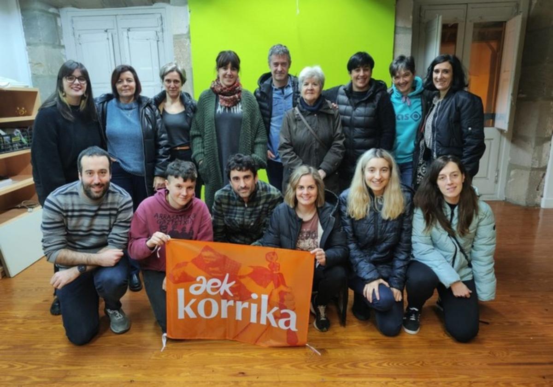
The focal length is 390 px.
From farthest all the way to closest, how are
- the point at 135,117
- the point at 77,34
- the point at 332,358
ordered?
the point at 77,34
the point at 135,117
the point at 332,358

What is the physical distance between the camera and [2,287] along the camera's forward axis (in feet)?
9.60

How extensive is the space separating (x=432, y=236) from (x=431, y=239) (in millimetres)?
22

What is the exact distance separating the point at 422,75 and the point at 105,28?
12.4ft

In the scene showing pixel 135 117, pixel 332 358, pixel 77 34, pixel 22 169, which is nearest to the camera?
pixel 332 358

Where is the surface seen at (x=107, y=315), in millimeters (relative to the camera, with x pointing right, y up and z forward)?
(-1086, -782, 2510)

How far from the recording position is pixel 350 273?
7.91 feet

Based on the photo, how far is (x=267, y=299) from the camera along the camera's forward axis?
6.81 feet

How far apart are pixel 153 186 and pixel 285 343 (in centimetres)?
144

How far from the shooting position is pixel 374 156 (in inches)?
90.2

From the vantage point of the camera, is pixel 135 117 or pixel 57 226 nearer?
pixel 57 226

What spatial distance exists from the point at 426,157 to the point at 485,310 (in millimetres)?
1098

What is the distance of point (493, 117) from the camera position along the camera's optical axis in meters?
4.87

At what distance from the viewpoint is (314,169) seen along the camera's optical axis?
2293mm

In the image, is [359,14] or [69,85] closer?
[69,85]

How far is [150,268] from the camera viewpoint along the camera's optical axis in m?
2.34

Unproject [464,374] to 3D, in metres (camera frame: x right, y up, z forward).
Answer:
(0.94, -0.90, 1.95)

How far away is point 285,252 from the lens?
2031 millimetres

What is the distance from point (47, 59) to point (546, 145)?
5802 millimetres

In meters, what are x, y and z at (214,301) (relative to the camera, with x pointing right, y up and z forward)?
(-0.33, -0.59, 2.12)

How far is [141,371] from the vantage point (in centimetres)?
199

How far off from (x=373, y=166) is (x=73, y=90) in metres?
1.89
